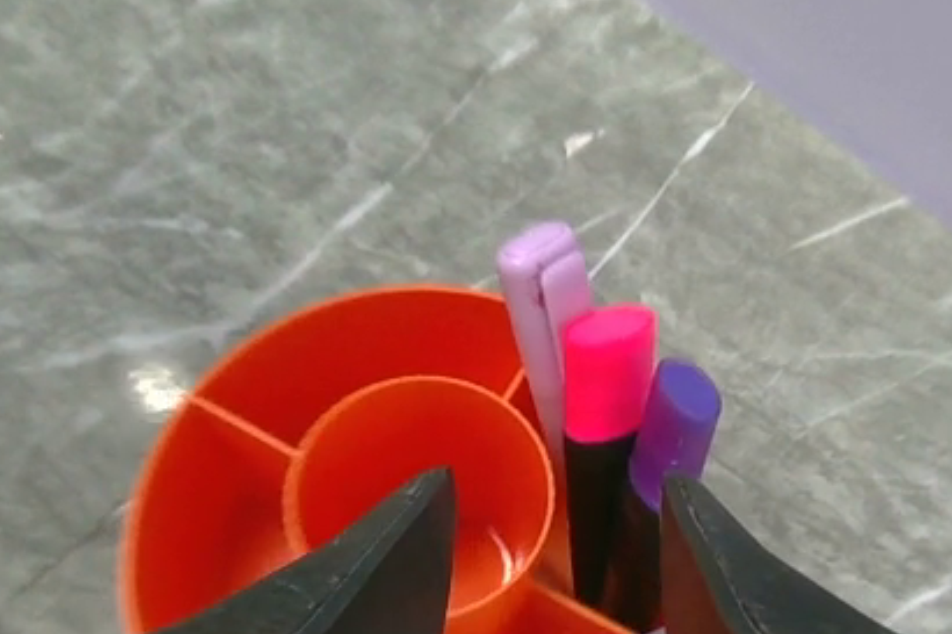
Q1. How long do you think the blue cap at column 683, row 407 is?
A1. 0.039 meters

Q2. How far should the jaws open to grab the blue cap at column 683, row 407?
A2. 0.019 meters

